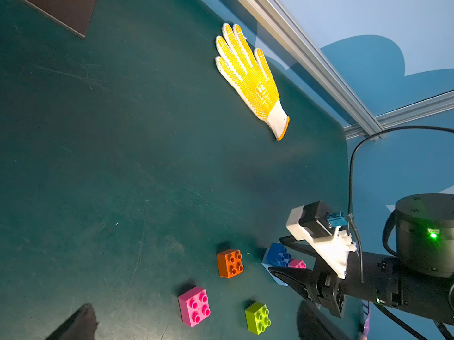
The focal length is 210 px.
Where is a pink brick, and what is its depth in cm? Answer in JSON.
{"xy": [192, 300], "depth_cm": 25.5}
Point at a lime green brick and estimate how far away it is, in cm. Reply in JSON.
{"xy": [258, 321], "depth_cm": 32.5}
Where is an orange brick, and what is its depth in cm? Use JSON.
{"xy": [228, 258], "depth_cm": 30.0}
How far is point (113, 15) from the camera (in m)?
0.263
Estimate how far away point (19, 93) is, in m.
0.194
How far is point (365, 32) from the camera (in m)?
0.427
